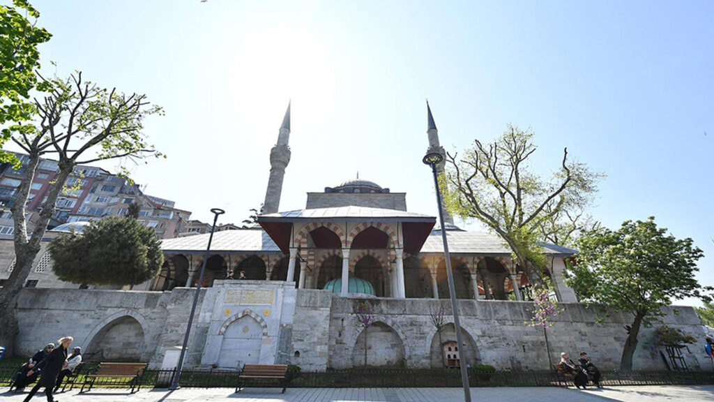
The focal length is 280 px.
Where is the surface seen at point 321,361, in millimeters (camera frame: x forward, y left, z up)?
(9641, 1200, -5477)

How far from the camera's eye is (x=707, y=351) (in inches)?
440

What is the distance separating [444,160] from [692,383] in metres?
18.6

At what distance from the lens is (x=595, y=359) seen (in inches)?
444

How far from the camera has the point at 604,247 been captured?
1216 centimetres

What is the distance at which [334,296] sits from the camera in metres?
11.1

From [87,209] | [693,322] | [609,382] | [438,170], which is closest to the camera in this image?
[609,382]

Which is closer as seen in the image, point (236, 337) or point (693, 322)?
point (236, 337)

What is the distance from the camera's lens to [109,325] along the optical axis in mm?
11461

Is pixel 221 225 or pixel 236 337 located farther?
pixel 221 225

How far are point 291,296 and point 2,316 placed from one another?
1065 centimetres

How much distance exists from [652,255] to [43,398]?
18293 millimetres

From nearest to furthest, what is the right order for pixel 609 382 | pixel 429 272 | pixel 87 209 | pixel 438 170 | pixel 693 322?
pixel 609 382
pixel 693 322
pixel 429 272
pixel 438 170
pixel 87 209

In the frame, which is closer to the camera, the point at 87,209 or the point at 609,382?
the point at 609,382

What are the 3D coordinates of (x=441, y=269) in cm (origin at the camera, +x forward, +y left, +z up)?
(2036, -605, -489)

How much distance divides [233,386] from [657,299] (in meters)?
14.4

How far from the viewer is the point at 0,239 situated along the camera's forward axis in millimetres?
17047

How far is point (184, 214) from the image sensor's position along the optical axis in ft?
144

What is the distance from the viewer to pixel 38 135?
37.9ft

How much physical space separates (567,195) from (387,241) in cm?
1005

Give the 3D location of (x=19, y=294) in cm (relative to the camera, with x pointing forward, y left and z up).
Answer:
(1123, 1338, -372)

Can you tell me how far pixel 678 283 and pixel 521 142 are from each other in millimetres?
8750

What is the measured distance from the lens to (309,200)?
82.7 feet
